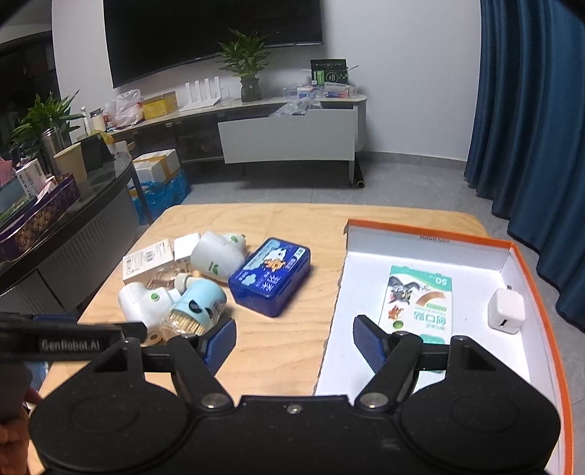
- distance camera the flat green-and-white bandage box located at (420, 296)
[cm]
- about 23.6 centimeters
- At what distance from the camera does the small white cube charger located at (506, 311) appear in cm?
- about 21.3 centimeters
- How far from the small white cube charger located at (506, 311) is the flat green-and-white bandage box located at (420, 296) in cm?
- about 10.2 centimeters
